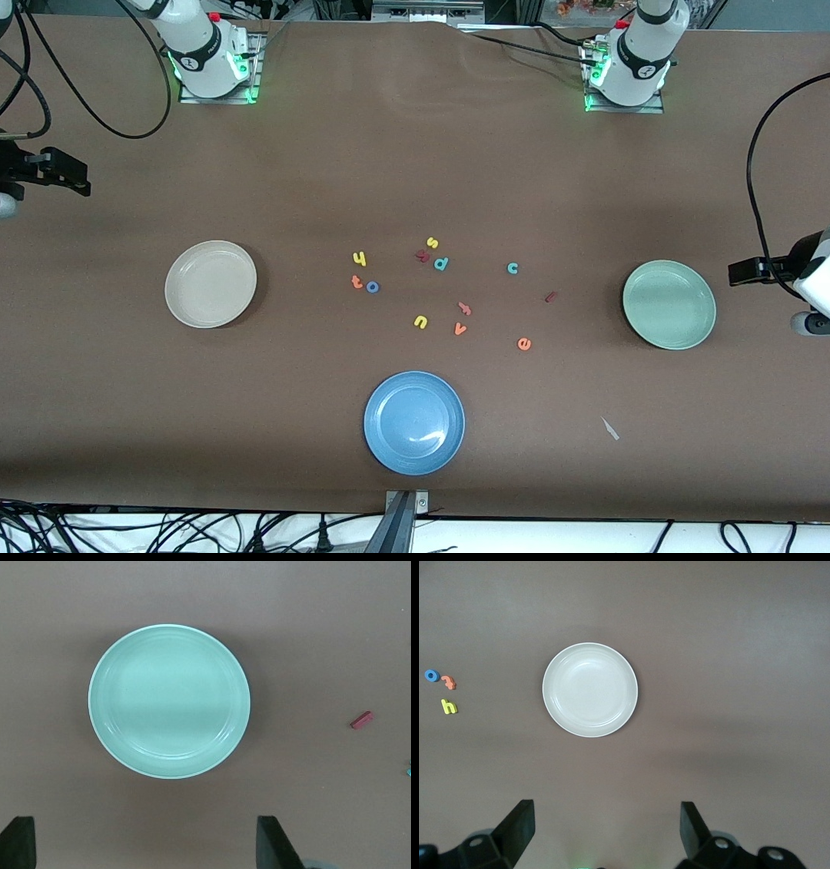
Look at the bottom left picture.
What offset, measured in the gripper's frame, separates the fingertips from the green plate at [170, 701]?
right 9 mm; up 10 mm; forward 316 mm
